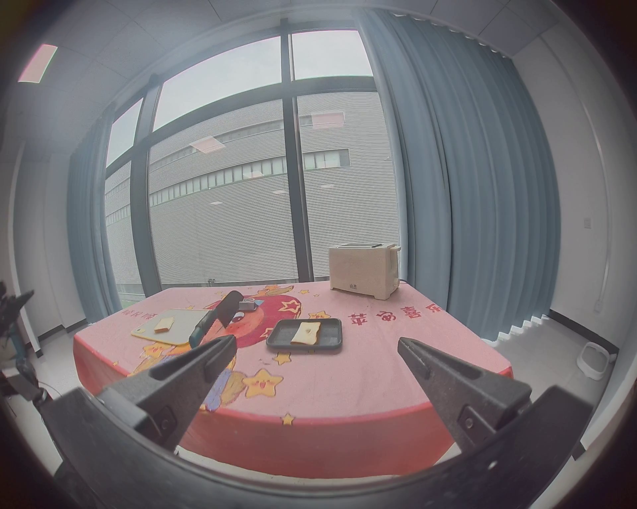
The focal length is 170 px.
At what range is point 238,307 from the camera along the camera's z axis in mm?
504

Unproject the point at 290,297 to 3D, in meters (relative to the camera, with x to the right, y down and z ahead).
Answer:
(-0.097, 0.150, 0.595)

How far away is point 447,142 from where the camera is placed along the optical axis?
712 mm

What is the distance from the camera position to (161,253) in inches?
48.12

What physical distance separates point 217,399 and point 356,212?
3.380ft

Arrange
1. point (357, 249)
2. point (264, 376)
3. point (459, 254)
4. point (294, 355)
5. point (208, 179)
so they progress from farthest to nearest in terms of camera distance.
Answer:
point (208, 179) > point (459, 254) > point (357, 249) > point (294, 355) > point (264, 376)

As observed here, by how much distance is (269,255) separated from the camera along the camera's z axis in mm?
1141

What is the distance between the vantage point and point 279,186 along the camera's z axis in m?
1.052

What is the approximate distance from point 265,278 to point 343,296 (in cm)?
75.6

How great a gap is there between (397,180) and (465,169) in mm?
476

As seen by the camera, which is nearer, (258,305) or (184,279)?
(258,305)

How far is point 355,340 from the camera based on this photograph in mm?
334

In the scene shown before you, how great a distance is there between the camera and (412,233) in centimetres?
81.7

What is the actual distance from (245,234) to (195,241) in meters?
0.449

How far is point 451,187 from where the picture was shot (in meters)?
0.767

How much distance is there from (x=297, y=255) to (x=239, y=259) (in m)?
0.475

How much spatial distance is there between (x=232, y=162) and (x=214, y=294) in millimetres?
910

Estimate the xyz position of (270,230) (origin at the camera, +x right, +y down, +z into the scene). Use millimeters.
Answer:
(-314, -161, 1109)

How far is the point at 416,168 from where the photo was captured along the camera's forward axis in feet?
2.379

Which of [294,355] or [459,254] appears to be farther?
[459,254]

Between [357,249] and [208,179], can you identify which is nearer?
[357,249]

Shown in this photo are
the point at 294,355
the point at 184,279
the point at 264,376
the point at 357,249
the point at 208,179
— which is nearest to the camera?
the point at 264,376

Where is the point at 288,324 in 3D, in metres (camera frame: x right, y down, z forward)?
(-0.072, 0.173, 0.408)
